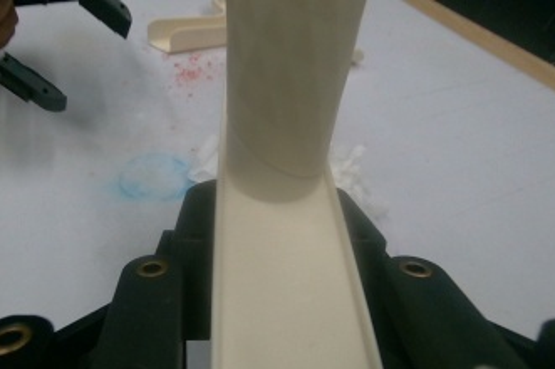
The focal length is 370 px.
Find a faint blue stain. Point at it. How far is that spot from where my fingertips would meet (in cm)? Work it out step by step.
Where the fingertips would meet: at (262, 222), depth ~ 11.2 cm
Faint blue stain: at (155, 180), depth ~ 23.9 cm
Forward = object depth - fingertip depth = 23.9 - 11.2 = 12.7 cm
Right of the fingertips ~ -6.1 cm
Down from the fingertips ~ -2.0 cm
Distance = sqrt(forward**2 + right**2 + down**2) = sqrt(12.7**2 + (-6.1)**2 + (-2.0)**2) = 14.2 cm
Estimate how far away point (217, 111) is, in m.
0.292
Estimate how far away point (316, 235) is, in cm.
8.2
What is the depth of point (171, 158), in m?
0.254
